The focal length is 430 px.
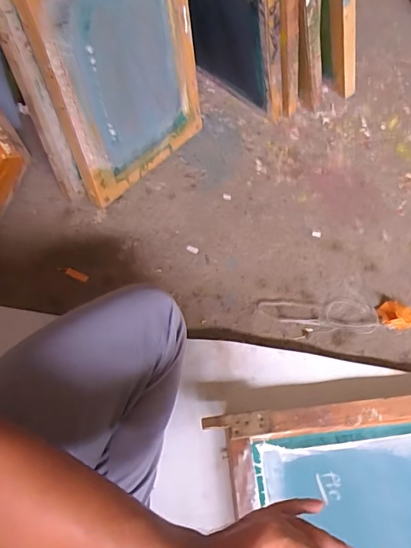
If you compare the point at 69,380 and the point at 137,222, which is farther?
the point at 137,222

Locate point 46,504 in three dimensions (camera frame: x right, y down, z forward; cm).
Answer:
(-13.8, 20.0, 39.4)

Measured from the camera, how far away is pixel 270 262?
902mm

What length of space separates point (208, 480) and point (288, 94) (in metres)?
0.856

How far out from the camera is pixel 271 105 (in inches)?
41.46

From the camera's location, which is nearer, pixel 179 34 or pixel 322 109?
pixel 179 34

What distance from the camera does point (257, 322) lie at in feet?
2.720

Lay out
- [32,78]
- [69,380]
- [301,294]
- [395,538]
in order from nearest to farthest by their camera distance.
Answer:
[69,380]
[395,538]
[32,78]
[301,294]

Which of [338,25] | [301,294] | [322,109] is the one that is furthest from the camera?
[322,109]

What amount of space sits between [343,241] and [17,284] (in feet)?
2.174

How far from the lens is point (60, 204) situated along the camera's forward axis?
93.6 centimetres

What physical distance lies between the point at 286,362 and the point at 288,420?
0.120 m

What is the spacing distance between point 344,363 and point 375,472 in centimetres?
18.0

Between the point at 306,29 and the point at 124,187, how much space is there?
51.5 cm

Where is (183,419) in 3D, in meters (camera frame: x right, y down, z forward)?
(-0.034, 0.232, 0.707)

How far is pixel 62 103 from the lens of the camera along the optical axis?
0.745 metres

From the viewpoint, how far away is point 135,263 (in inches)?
34.55

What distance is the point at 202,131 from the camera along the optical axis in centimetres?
107.6

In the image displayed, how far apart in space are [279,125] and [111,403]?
822 millimetres

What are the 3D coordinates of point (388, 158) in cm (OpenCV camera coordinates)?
(47.3, -29.9, 107.9)

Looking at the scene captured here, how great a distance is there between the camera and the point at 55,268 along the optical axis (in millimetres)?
844

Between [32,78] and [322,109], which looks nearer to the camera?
[32,78]

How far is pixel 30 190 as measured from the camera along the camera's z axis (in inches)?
36.68
